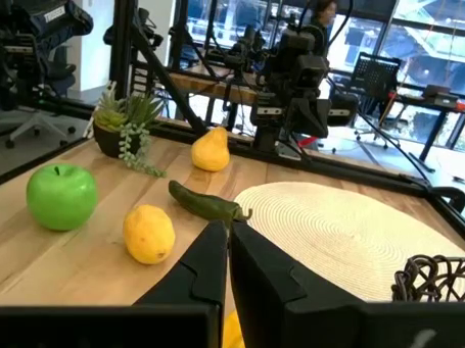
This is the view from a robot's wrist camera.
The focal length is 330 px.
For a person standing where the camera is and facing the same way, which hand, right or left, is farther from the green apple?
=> Right
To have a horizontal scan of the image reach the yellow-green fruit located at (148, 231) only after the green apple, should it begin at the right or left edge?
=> Left
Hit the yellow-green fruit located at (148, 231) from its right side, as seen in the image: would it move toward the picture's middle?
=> No
